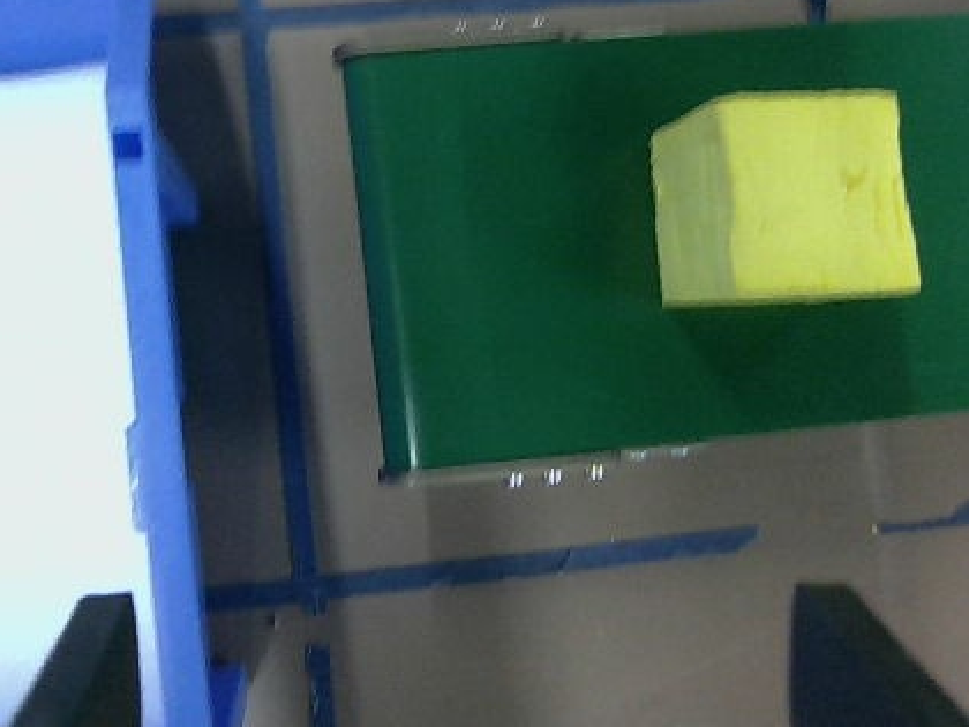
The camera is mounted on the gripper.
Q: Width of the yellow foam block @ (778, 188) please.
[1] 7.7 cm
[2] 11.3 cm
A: [1] 7.7 cm
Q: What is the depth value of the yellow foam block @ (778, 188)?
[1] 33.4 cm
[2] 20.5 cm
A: [1] 33.4 cm
